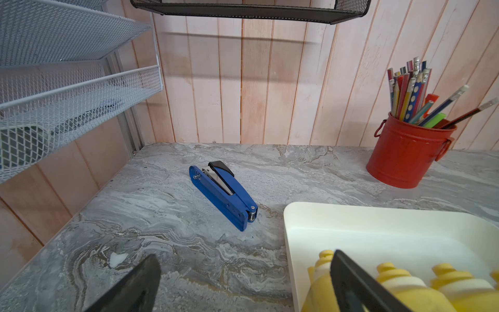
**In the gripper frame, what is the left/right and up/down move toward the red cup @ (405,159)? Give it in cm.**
To center the red cup @ (405,159) on the tool axis, the gripper moves 28.9 centimeters right and 5.4 centimeters down.

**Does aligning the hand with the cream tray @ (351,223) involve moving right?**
yes

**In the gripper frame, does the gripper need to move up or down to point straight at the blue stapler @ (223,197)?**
To aim directly at the blue stapler @ (223,197), the end effector must shift, in its own frame, down.

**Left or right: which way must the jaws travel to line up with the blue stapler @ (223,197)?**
The blue stapler @ (223,197) lies to the gripper's left.

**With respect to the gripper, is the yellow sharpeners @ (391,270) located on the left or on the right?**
The yellow sharpeners @ (391,270) is positioned to the gripper's right.

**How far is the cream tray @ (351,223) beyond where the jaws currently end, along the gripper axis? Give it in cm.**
Looking down the gripper's axis, the fingertips are behind the cream tray @ (351,223) by 12.0 centimeters.

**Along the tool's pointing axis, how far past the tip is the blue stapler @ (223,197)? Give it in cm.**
To be level with the blue stapler @ (223,197), the gripper must still advance 14.8 centimeters.

